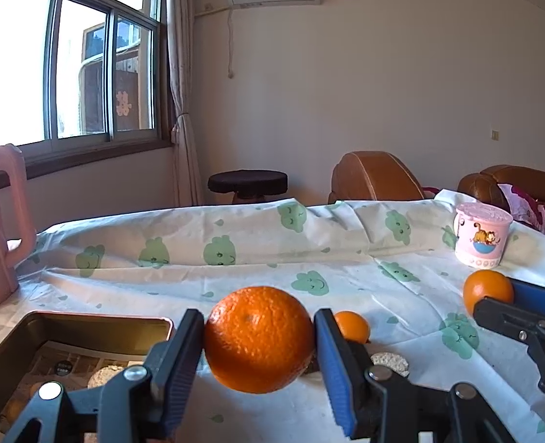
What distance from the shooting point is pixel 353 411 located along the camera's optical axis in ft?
0.209

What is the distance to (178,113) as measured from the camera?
2.167 m

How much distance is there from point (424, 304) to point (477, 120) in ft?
9.053

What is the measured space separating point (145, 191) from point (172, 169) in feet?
1.424

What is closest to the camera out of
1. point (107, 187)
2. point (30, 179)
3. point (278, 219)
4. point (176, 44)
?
point (278, 219)

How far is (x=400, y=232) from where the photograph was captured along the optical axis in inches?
17.64

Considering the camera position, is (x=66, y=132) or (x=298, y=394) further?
(x=66, y=132)

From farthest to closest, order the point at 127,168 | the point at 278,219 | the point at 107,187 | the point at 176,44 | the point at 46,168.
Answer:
the point at 176,44 → the point at 127,168 → the point at 107,187 → the point at 46,168 → the point at 278,219

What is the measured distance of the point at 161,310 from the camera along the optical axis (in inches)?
11.06

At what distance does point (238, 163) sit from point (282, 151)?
0.400m

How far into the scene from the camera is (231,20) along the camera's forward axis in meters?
2.200

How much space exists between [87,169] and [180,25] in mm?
1423

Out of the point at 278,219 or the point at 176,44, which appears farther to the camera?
the point at 176,44

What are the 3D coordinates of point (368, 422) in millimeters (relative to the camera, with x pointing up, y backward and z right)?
(-51, -61, 26)

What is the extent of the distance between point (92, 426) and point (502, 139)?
321.4 cm

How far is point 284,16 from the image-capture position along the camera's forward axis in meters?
2.147

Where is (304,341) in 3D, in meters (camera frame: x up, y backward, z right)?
(-0.044, -0.104, 0.012)

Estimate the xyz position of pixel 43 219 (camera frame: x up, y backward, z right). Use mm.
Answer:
(27, -1036, -1011)

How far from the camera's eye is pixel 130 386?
0.064 metres

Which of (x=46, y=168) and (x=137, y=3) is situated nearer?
(x=46, y=168)

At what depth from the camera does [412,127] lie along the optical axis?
2293 mm

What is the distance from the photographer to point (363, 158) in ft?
4.863

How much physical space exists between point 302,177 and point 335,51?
1.158 meters
